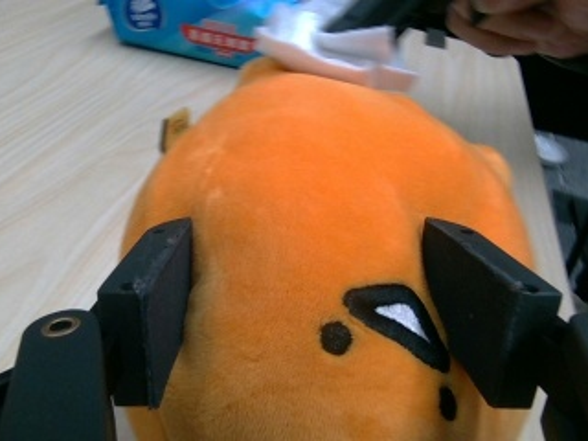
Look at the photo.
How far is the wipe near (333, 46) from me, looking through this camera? 134 millimeters.
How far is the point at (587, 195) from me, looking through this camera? 1412 millimeters.
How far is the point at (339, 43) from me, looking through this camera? 133 millimeters.
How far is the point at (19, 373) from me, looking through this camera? 51 millimeters.
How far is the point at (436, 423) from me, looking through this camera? 77 millimeters.
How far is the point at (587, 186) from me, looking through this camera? 1446 millimeters.
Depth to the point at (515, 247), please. 105 millimeters.
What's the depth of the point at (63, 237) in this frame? 181 millimeters.
